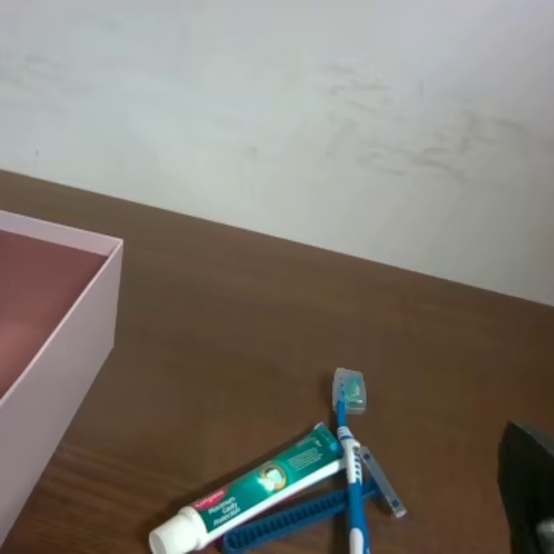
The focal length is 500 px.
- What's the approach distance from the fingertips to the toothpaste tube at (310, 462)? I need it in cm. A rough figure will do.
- About 16 cm along the axis.
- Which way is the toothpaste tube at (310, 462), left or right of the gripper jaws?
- The answer is right.
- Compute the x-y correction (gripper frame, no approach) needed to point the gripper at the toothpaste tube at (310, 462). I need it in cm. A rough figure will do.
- Move 5 cm to the right and 16 cm down.
